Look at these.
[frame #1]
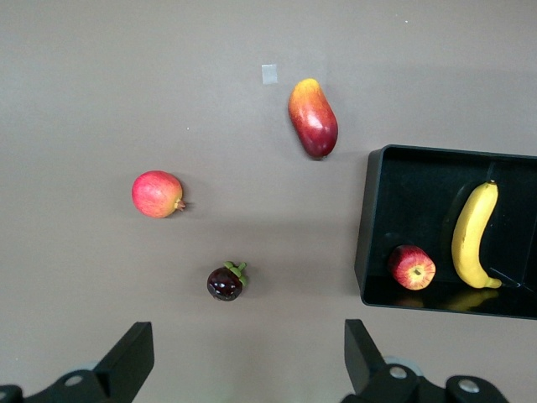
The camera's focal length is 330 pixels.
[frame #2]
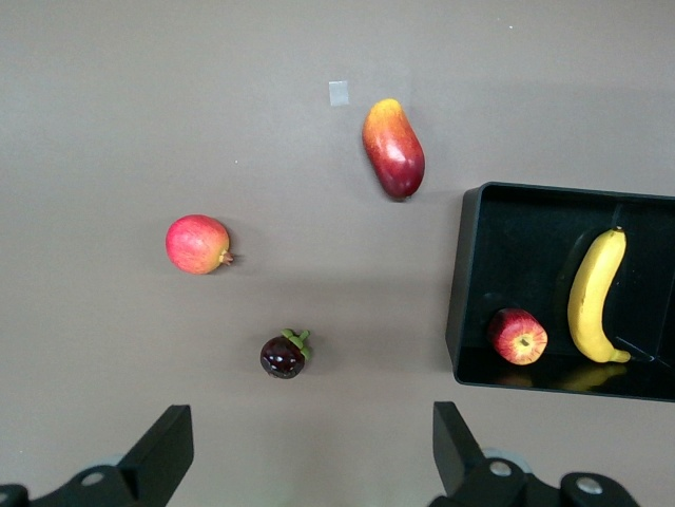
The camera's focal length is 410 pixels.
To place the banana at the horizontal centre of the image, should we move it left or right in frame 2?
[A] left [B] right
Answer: A
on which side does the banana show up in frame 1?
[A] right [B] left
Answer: A
